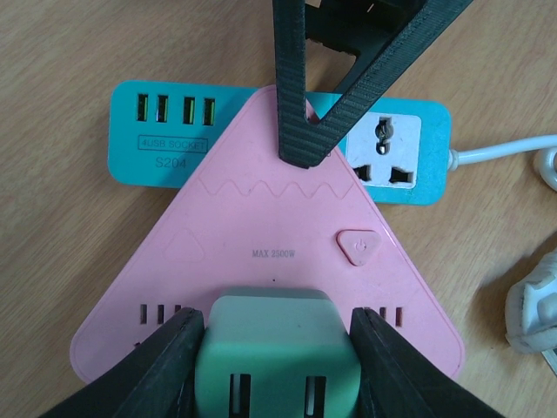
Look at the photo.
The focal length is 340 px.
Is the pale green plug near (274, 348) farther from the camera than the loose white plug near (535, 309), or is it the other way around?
That's the loose white plug.
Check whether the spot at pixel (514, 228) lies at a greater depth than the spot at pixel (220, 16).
no
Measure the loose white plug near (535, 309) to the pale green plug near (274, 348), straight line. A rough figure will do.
15 cm
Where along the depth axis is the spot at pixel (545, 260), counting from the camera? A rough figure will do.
The spot at pixel (545, 260) sits about 17 cm away.
